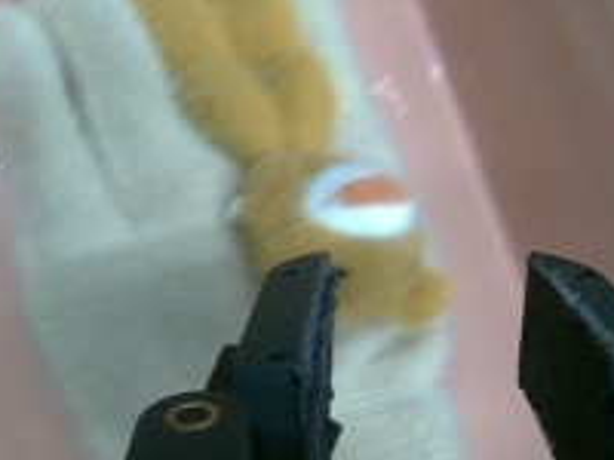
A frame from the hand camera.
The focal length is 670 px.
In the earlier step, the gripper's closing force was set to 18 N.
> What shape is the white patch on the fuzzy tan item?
The white patch is roughly oval.
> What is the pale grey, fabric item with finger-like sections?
A glove
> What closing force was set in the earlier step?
18 N
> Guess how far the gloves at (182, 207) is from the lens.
It's 14.4 cm away.
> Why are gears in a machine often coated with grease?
Grease reduces friction and wear between the moving teeth.
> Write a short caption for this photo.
A robot gripper hovers over a fuzzy tan item and a pale glove on a pink surface.
